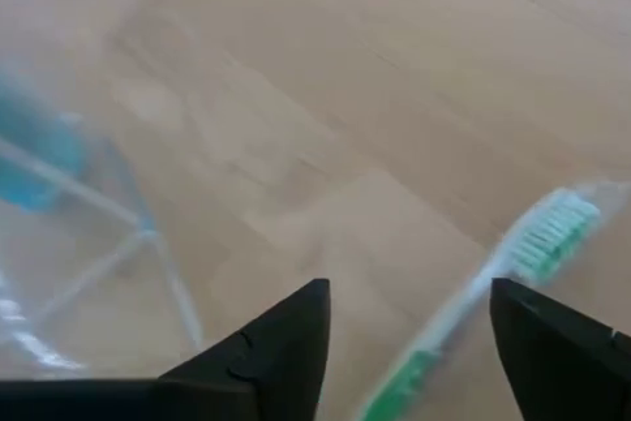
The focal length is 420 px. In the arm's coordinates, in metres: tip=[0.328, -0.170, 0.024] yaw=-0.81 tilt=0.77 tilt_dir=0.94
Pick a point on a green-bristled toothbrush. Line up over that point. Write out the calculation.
Green-bristled toothbrush: at (523, 262)
Spot straight below the gripper: (416, 311)
Gap right in the image: about 0.031 m
Gap up in the image: about 0.011 m
Image right, in the arm's axes = (cos(yaw), sin(yaw)) = (cos(-0.81), sin(-0.81)) = (0.689, -0.724)
Image up, in the arm's axes = (-sin(yaw), cos(yaw)) = (0.724, 0.689)
Move = gap right * image right + gap up * image up = 0.031 * (0.689, -0.724) + 0.011 * (0.724, 0.689) = (0.029, -0.015) m
Goal = tip + move = (0.328, -0.170) + (0.029, -0.015) = (0.357, -0.185) m
Distance to move = sqrt(0.029^2 + (-0.015)^2) = 0.033 m
Already lined up (within 0.02 m)? 0.033 >= 0.02, so no
